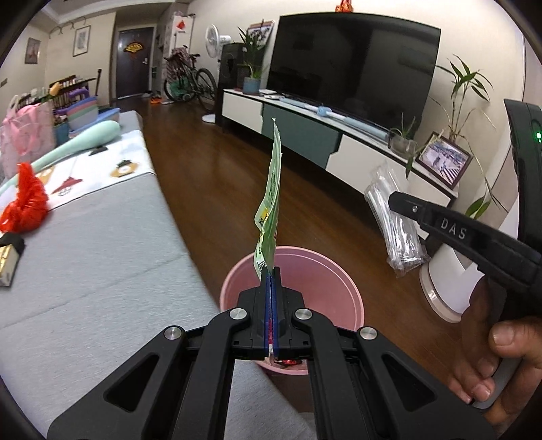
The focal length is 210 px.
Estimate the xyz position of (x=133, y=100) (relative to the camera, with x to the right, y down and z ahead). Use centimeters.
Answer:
(-311.2, -270.8, 335.6)

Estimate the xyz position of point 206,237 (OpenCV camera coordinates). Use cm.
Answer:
(-26.1, 6.6, 80.4)

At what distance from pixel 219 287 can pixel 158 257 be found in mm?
495

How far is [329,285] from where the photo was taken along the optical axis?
0.415 m

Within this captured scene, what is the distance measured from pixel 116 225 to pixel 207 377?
241mm

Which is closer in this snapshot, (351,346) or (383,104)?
(351,346)

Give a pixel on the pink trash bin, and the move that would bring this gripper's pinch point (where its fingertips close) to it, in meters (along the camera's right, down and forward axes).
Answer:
[342,284], offset (0.142, 0.094, 0.256)

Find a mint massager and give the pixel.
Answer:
(81, 142)

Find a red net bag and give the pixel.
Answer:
(25, 203)

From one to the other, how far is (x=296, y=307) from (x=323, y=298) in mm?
385

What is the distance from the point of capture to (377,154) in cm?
76.7

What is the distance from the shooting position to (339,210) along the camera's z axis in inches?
42.50

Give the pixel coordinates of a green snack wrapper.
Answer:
[271, 200]

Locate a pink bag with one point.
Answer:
(27, 135)

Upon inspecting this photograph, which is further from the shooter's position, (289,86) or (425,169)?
(289,86)

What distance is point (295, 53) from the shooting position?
1038 mm

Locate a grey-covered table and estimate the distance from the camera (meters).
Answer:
(102, 257), 0.169 meters

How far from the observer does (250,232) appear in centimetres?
86.9

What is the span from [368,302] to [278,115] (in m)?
1.090

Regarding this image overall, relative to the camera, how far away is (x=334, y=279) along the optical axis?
0.403 meters

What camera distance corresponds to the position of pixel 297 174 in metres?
1.319

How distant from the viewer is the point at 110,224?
20.7 cm
